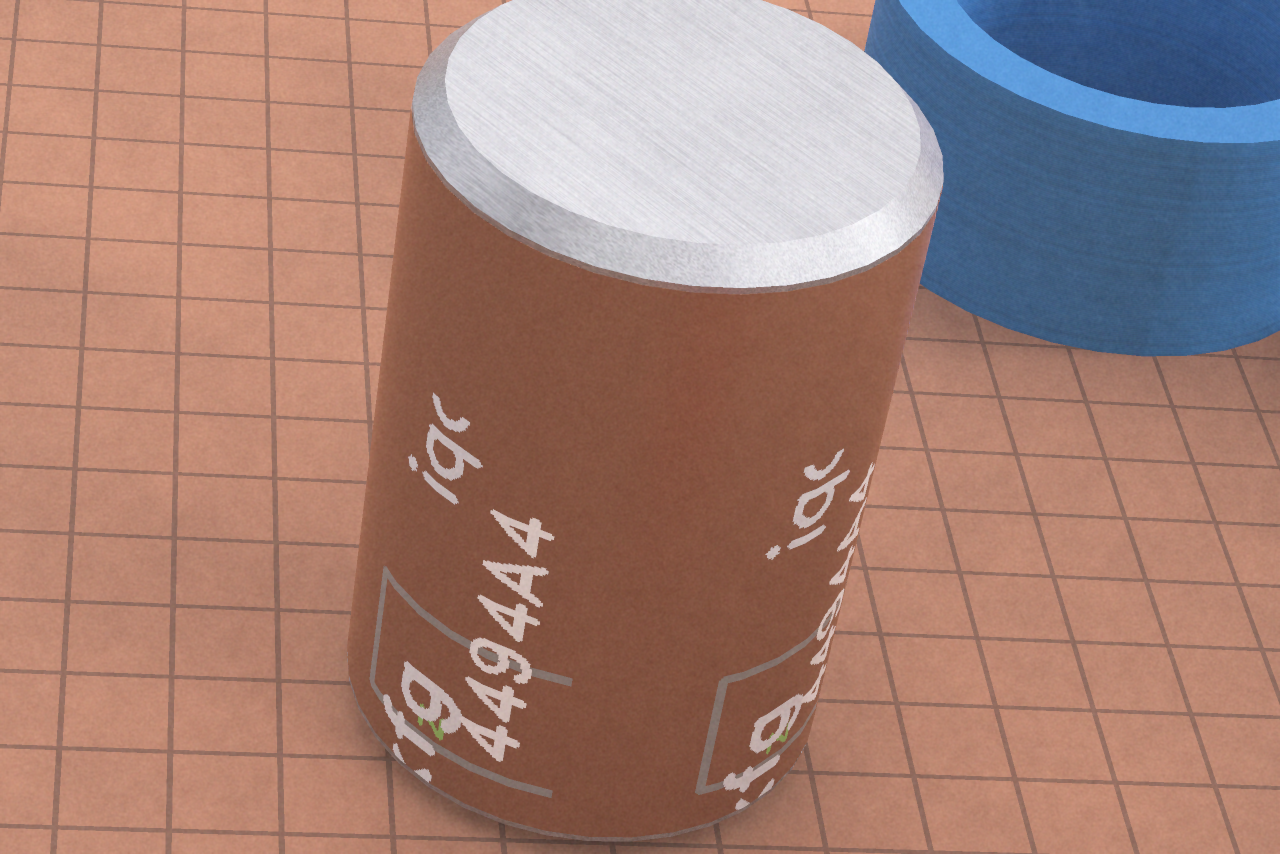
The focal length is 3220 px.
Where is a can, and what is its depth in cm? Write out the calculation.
Pixel: (630, 404)
Edges: (378, 385), (879, 444)
Size in the image = sqrt((879 - 378)^2 + (444 - 385)^2) = 504 px
True size: about 7.2 cm
Distance = focal length * true size / size in the image = 3220 * 7.2 / 504 = 46.0 cm
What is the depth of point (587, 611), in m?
0.45
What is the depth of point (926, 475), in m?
0.56
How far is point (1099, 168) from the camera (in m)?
0.58
